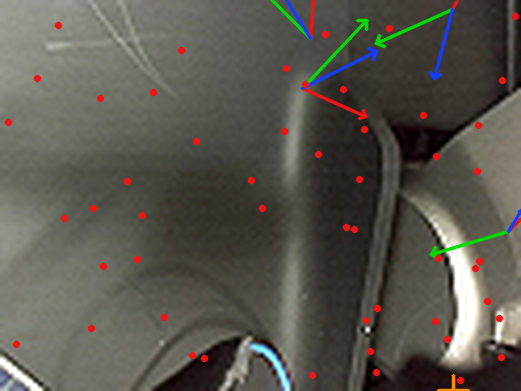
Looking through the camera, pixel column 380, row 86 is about 25.0 centimetres away.
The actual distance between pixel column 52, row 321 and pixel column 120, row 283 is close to 3.0 centimetres.
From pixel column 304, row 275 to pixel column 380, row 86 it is 13.7 centimetres.
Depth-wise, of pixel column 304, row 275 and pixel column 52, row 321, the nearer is pixel column 52, row 321.
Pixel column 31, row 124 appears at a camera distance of 15.5 centimetres.
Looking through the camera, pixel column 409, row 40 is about 25.4 centimetres away.
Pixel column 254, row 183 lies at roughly 19.6 centimetres from the camera.
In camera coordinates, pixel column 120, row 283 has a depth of 17.8 centimetres.
